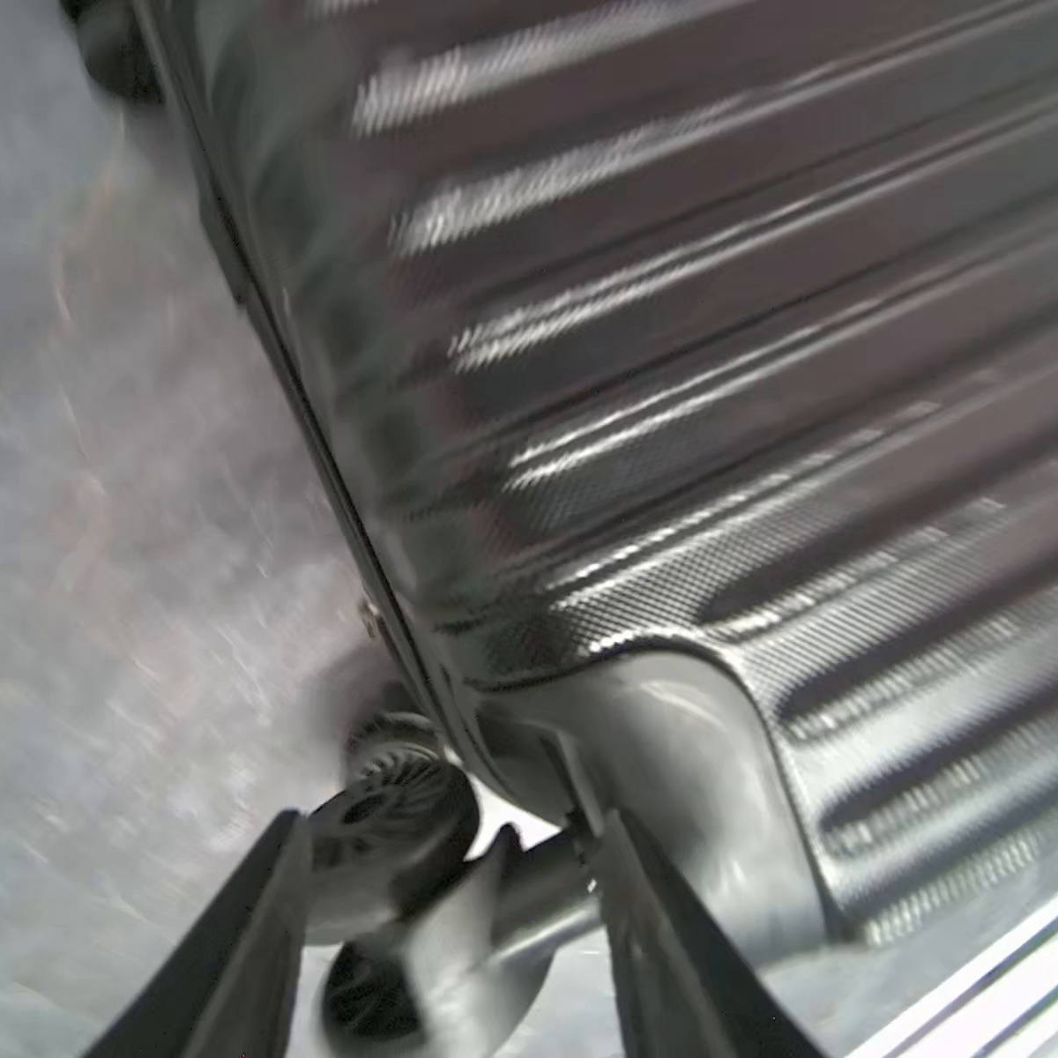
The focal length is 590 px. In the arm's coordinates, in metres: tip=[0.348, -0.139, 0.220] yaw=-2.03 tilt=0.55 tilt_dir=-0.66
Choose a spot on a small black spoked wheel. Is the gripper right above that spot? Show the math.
Small black spoked wheel: pixel (393, 879)
Going straight down, the gripper lands at: (398, 650)
Offset right in the image ≈ -0.009 m
Offset up in the image ≈ -0.013 m
Image right, in the arm's axes = (cos(yaw), sin(yaw)) = (cos(-2.03), sin(-2.03)) = (-0.443, -0.896)
Image up, in the arm's axes = (-sin(yaw), cos(yaw)) = (0.896, -0.443)
Move = offset right × image right + offset up × image up = -0.009 × (-0.443, -0.896) + (-0.013) × (0.896, -0.443) = (-0.008, 0.014) m
Goal = tip + move = (0.348, -0.139) + (-0.008, 0.014) = (0.340, -0.125) m
Distance to move = √((-0.008)² + 0.014²) = 0.016 m
Lined up (within 0.02 m)? 0.016 < 0.02, so yes
